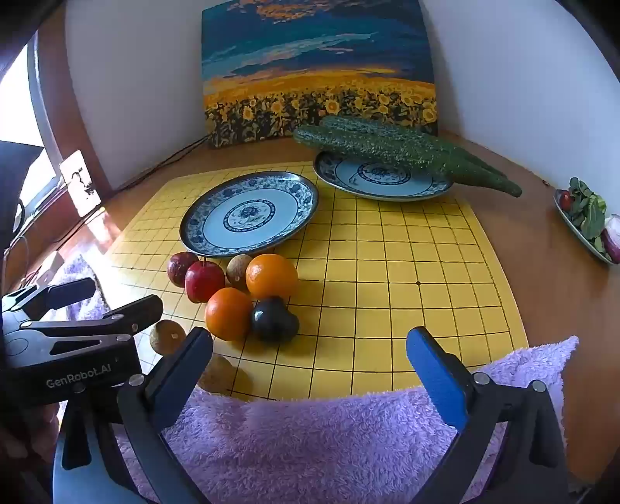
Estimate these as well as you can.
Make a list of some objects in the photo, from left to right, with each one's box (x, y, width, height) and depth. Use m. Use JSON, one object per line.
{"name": "yellow go board", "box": [101, 162, 427, 237], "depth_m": 0.177}
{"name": "red apple", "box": [167, 251, 32, 37], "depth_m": 0.166}
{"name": "blue white plate", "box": [180, 171, 138, 86], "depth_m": 0.242}
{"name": "red apple", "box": [185, 261, 41, 42], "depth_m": 0.153}
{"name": "brown kiwi", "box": [198, 354, 37, 39], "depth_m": 0.115}
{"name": "orange fruit", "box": [205, 287, 48, 54], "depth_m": 0.134}
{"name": "brown kiwi", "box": [226, 254, 26, 37], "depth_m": 0.167}
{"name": "orange fruit", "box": [246, 254, 52, 46], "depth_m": 0.148}
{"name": "green cucumber", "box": [293, 125, 229, 72], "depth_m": 0.207}
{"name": "blue white plate", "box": [313, 151, 139, 51], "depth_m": 0.258}
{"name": "green cucumber", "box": [320, 115, 186, 62], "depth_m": 0.290}

